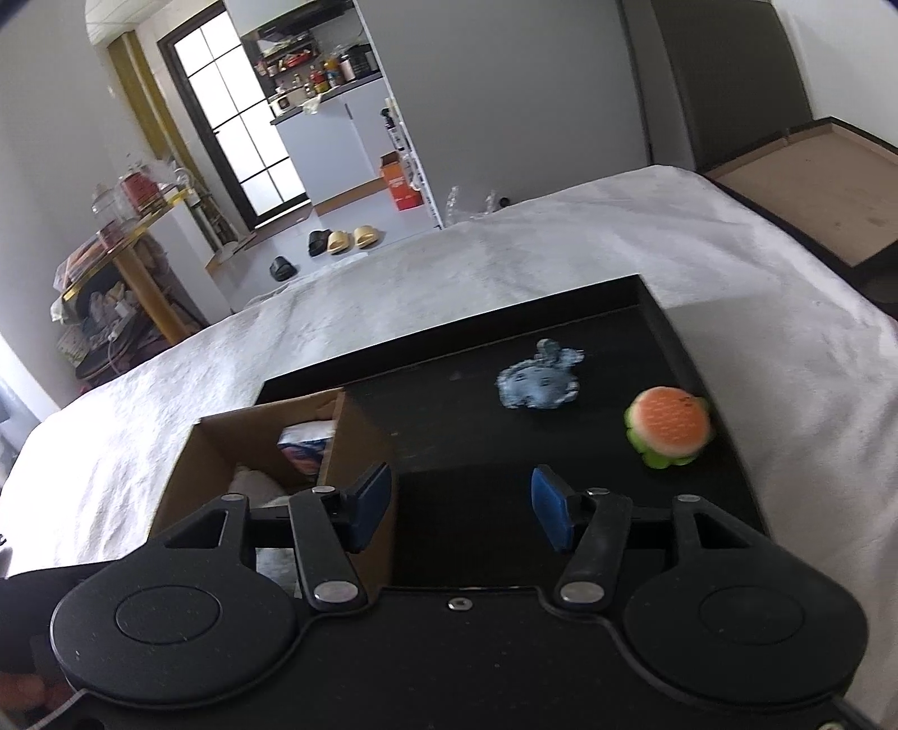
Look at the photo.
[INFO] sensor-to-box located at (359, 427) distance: 25.4 cm
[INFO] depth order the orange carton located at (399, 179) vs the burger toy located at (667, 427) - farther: The orange carton
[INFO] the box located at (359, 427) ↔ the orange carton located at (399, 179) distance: 192.4 cm
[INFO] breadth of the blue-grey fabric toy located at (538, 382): 6.0 cm
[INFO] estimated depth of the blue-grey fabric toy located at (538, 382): 30.7 cm
